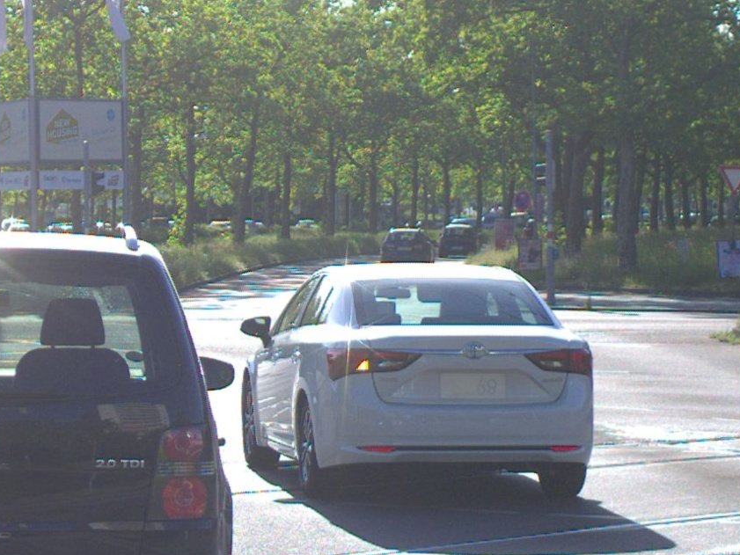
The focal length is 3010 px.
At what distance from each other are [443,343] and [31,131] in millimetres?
56723

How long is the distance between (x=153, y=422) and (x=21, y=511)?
1.60 ft

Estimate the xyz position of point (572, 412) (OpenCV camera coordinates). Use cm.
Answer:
(119, 79, 1789)

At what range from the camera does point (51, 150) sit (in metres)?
72.6

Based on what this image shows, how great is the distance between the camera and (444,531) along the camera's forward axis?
17501 millimetres

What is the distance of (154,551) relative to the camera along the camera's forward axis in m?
9.13

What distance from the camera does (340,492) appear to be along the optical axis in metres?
18.6

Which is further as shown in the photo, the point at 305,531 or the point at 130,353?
the point at 305,531

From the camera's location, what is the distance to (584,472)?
701 inches

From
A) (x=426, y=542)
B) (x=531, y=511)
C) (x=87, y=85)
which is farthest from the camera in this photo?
(x=87, y=85)

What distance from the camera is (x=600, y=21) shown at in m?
74.1

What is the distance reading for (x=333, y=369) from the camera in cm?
1872

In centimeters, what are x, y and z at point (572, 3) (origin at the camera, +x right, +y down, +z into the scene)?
(498, -671, 7462)

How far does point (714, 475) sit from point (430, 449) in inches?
167

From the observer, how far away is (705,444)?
24.2 meters

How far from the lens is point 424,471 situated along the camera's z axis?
17631 millimetres

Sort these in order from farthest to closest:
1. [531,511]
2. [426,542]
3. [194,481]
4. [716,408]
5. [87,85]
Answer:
[87,85] → [716,408] → [531,511] → [426,542] → [194,481]

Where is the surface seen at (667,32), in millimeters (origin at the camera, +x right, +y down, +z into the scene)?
(7611, -6267, 77825)

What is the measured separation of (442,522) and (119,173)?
47.8 meters

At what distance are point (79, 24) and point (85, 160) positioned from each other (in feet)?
26.7

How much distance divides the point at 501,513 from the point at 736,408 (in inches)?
386

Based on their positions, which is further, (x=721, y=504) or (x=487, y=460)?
(x=721, y=504)

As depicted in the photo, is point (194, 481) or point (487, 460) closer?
point (194, 481)
